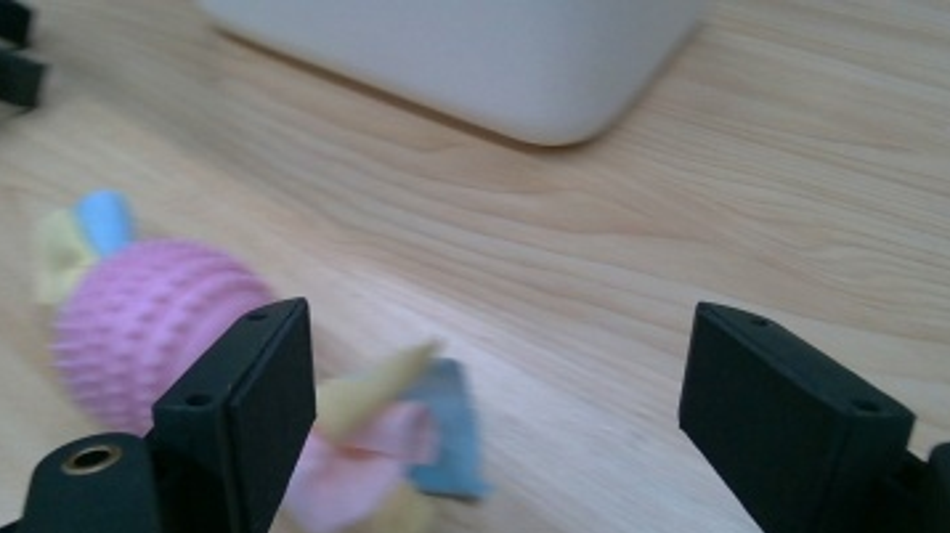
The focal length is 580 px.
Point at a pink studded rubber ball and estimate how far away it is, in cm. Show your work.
Location: (163, 295)
Edges: (76, 396), (215, 250)
Apparent size = sqrt((215 - 76)**2 + (396 - 250)**2) = 202 px
Actual size ~ 5.1 cm
Distance from the camera = focal length * actual size / apparent size = 580 * 5.1 / 202 = 14.6 cm
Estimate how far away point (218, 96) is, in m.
0.282
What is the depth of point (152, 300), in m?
0.140
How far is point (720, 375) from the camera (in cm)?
8.9
